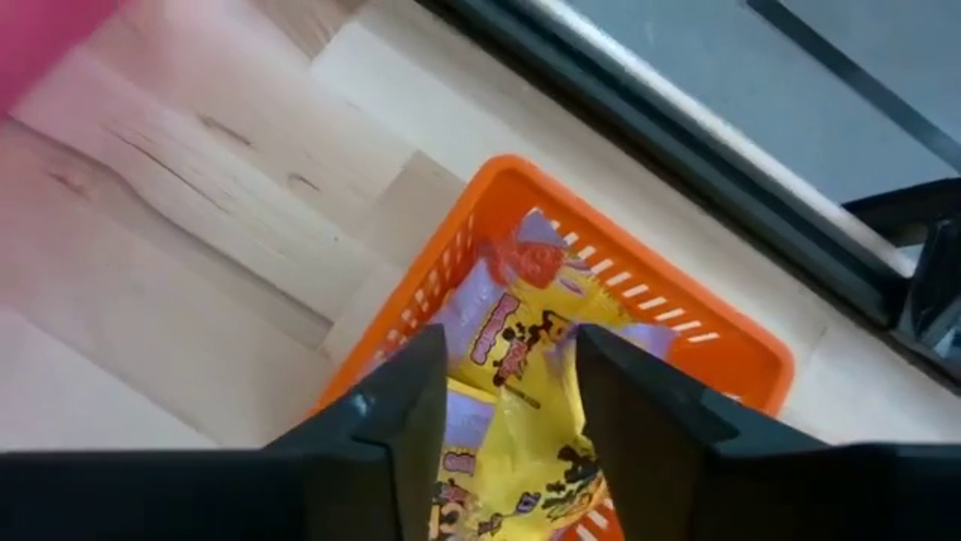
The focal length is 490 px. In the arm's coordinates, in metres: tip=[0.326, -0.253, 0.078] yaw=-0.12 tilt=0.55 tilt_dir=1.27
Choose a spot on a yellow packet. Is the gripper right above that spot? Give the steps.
Yellow packet: at (517, 374)
Spot straight below the gripper: (498, 352)
Error right in the picture ≈ 0.006 m
Error up in the picture ≈ -0.006 m
Picture right, in the arm's axes = (cos(yaw), sin(yaw)) = (cos(-0.12), sin(-0.12)) = (0.993, -0.120)
Picture up, in the arm's axes = (-sin(yaw), cos(yaw)) = (0.120, 0.993)
Move = error right × picture right + error up × picture up = 0.006 × (0.993, -0.120) + (-0.006) × (0.120, 0.993) = (0.005, -0.007) m
Target = tip + move = (0.326, -0.253) + (0.005, -0.007) = (0.331, -0.260) m
Distance to move = √(0.005² + (-0.007)²) = 0.009 m
Lined up (within 0.02 m)? 0.009 < 0.02, so yes
